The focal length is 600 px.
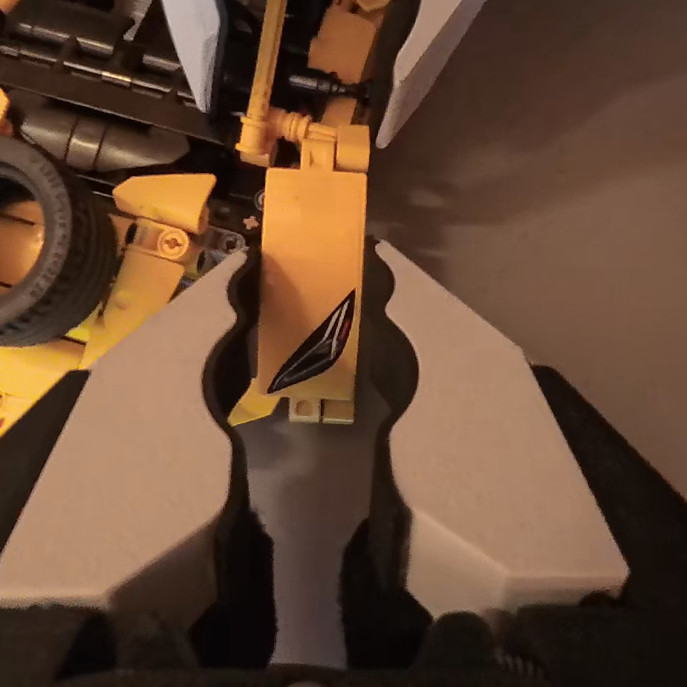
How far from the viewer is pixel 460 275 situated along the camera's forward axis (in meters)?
0.184

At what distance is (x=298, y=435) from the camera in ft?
0.556

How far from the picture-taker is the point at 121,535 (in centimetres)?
6.9

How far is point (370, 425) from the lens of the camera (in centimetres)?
17.1

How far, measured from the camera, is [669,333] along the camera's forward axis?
18.0 centimetres

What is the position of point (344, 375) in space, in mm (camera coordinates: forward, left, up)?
(146, 0, -7)

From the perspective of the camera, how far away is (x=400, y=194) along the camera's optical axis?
0.190 meters

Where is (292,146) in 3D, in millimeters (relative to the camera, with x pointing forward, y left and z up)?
(153, 14, 52)

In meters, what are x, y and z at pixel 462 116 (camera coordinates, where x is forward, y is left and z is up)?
(0.199, -0.039, 0.077)

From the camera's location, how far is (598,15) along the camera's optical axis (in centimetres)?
21.2

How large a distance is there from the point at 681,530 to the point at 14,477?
0.081m

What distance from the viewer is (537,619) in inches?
2.55

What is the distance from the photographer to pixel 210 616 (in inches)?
6.12

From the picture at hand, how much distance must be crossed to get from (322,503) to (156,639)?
107 millimetres
